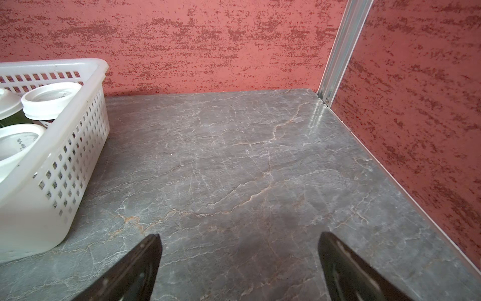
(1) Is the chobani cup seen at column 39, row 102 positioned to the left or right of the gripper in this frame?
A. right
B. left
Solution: B
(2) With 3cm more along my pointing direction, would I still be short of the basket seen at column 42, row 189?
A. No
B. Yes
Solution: B
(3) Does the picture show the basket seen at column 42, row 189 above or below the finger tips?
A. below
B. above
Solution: B
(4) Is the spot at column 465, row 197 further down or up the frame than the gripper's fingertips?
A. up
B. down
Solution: A
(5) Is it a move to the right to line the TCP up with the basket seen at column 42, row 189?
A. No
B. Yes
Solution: A
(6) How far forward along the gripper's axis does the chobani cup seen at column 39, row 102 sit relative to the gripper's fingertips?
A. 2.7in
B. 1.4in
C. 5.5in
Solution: C
